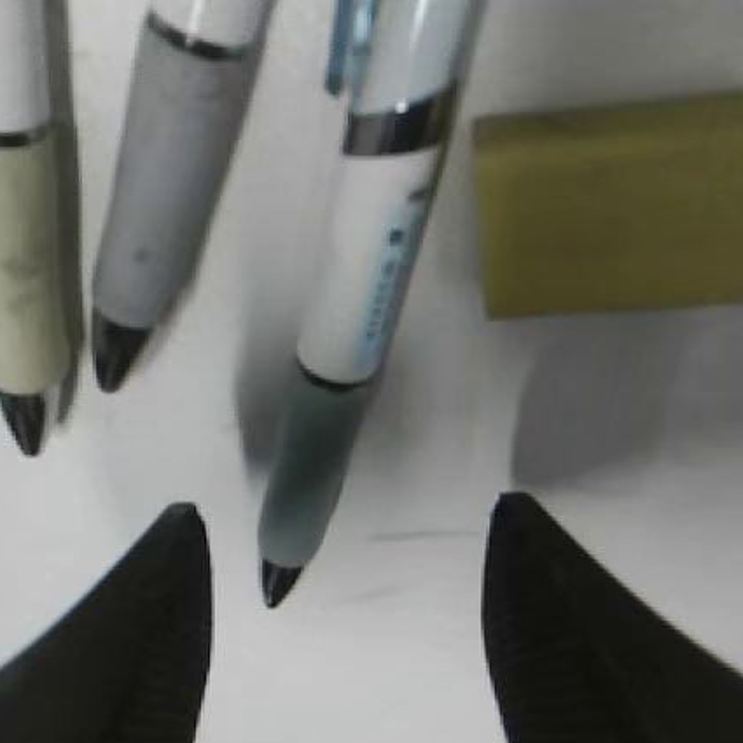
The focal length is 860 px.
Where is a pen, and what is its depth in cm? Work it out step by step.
Position in the image: (200, 44)
Endpoints: (114, 181), (215, 202)
Apparent size = √((215 - 114)² + (202 - 181)²) = 103 px
True size ≈ 1.2 cm
Depth = focal length × true size / apparent size = 860 × 1.2 / 103 = 10.0 cm
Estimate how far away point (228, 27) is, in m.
0.09
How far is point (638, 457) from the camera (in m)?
0.13
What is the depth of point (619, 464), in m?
0.13
